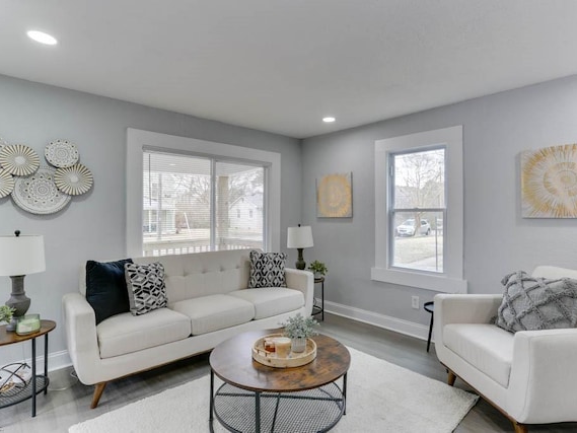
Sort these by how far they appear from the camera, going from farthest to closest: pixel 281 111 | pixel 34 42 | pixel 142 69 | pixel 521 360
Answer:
pixel 281 111 → pixel 142 69 → pixel 34 42 → pixel 521 360

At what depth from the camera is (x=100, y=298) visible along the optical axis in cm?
261

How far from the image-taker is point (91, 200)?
308cm

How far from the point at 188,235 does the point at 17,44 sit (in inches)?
88.8

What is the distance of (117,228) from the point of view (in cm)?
323

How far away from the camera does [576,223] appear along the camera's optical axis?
2.65 m

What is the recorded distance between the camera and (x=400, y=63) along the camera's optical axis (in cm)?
248

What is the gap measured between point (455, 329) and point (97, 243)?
3.13 m

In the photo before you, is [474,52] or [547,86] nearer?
[474,52]

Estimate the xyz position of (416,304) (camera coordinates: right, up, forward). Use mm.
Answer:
(1400, -967, 3658)

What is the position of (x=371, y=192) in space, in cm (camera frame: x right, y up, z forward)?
(102, 30, 410)

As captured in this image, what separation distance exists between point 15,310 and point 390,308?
3.48 metres

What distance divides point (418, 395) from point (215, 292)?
2107 millimetres

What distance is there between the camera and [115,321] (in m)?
2.54

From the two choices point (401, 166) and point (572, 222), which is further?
point (401, 166)

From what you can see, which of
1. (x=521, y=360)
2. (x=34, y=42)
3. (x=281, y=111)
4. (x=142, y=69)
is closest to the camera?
(x=521, y=360)

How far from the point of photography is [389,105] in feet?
11.3

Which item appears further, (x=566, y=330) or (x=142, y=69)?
(x=142, y=69)

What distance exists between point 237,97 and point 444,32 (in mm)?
1857

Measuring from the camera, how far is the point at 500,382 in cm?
197

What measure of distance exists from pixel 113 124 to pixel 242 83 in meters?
1.36

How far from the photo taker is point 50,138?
9.38 feet

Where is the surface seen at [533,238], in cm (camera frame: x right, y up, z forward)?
(211, -19, 286)
